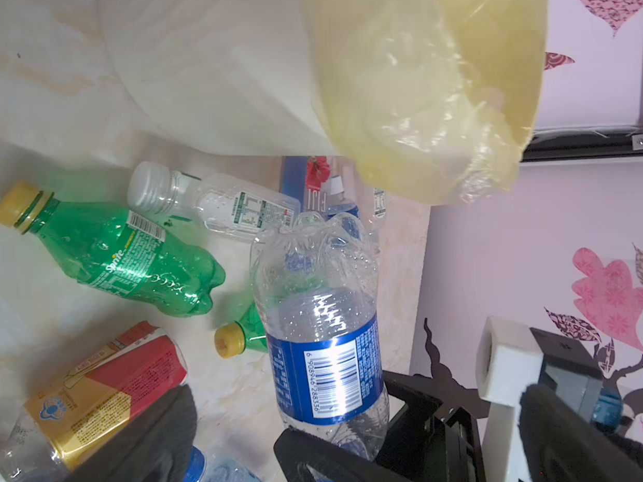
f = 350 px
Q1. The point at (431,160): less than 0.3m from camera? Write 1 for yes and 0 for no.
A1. 1

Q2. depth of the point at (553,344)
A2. It's 0.15m away.

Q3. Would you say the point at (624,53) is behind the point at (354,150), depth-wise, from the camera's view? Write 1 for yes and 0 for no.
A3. 1

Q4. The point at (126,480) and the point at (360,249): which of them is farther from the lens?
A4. The point at (360,249) is more distant.

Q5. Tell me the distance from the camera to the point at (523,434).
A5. I'd say 0.09m.

